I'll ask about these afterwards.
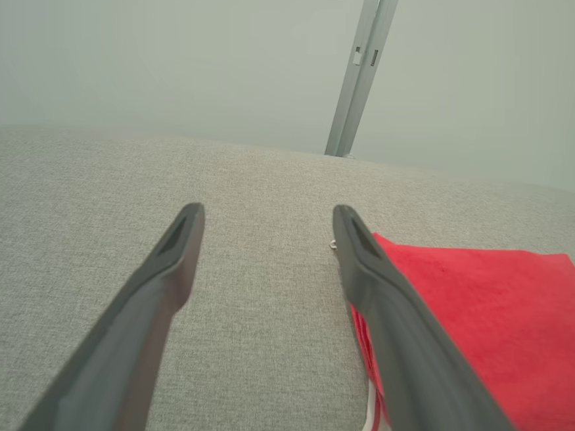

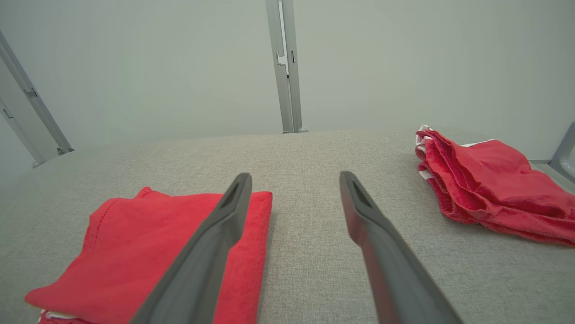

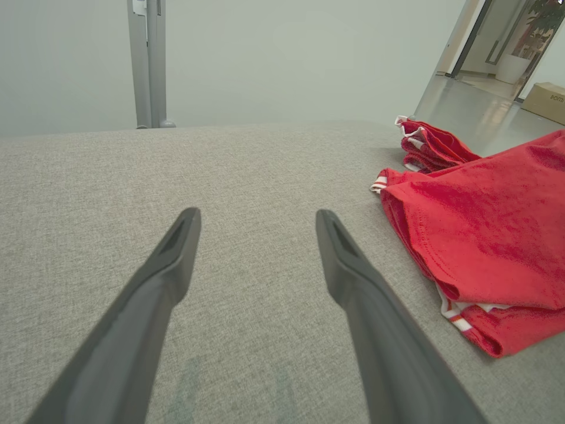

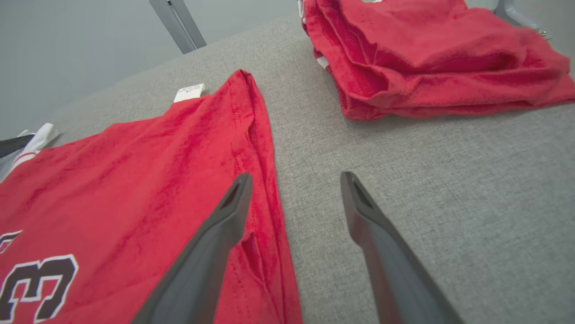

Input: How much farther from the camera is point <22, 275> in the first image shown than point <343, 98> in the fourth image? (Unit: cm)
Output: 4
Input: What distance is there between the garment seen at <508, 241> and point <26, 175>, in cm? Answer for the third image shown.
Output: 42
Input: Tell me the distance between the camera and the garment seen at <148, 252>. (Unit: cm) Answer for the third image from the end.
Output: 22
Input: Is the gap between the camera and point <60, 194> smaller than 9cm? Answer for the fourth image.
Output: No.
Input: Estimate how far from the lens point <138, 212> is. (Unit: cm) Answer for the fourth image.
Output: 15
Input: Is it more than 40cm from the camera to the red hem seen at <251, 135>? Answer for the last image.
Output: No.
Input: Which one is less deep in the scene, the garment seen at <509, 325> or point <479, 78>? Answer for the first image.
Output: garment seen at <509, 325>
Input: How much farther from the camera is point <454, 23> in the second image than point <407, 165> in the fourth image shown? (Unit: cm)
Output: 48
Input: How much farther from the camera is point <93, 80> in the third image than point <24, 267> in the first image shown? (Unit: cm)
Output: 32
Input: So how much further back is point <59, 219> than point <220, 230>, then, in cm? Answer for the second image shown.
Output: 24
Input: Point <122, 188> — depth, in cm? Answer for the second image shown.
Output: 36
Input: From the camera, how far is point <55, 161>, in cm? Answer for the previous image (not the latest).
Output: 25
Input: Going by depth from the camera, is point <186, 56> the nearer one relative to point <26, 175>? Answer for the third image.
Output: No.
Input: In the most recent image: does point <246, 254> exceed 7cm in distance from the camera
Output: Yes.
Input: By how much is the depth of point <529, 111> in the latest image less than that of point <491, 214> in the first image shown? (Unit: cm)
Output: 28
